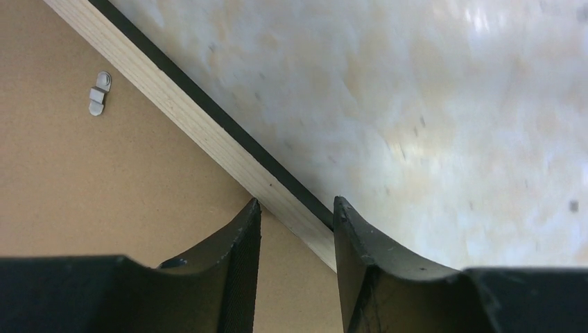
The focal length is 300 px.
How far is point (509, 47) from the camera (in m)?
0.131
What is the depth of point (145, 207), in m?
0.168
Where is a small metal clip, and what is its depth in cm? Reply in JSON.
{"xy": [98, 90], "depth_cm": 15.2}
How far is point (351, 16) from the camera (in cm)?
13.7
